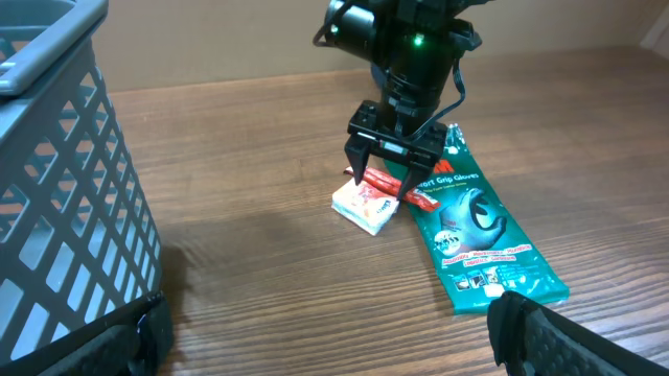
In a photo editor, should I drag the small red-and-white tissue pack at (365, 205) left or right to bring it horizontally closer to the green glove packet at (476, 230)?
Right

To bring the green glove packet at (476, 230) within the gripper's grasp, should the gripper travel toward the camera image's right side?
Yes

